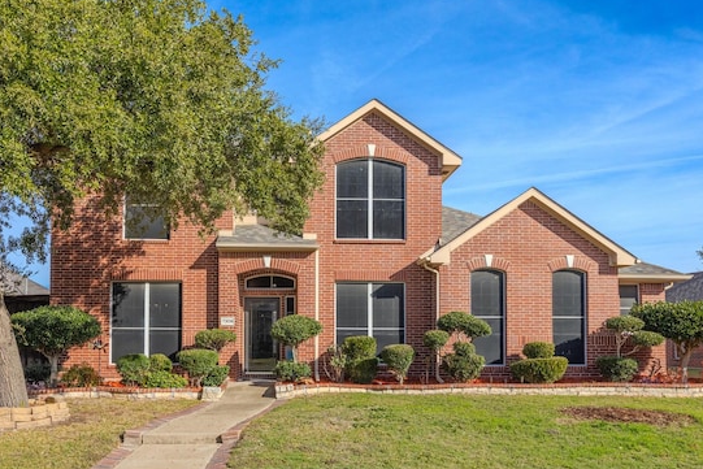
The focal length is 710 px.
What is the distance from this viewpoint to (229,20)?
13371 mm

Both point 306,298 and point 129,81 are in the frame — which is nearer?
point 129,81

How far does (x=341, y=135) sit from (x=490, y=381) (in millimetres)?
7268

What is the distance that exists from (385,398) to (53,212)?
27.9ft

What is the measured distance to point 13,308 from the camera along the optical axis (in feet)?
63.2

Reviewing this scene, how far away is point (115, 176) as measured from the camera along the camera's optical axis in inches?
488

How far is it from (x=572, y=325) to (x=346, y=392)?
6.27m

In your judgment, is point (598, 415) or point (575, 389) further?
point (575, 389)

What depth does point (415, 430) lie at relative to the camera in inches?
438

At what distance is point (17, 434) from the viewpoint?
11.3 m

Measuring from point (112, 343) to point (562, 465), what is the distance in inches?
490

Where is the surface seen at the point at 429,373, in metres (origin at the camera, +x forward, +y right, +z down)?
(17.87, 1.95, 3.49)

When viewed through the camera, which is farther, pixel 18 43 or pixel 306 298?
pixel 306 298

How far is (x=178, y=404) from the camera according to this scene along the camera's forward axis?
14.7 metres

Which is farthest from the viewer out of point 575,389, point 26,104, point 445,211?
point 445,211

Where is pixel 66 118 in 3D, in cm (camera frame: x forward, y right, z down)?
(980, -394, -160)

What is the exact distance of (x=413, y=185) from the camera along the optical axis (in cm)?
1874

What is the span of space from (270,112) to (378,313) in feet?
23.4

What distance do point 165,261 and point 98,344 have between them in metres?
2.68

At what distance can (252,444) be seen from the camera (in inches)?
405

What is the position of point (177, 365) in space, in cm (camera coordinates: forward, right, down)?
(1796, -442, 333)

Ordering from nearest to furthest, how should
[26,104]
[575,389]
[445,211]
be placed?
[26,104], [575,389], [445,211]

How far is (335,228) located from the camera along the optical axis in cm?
1851
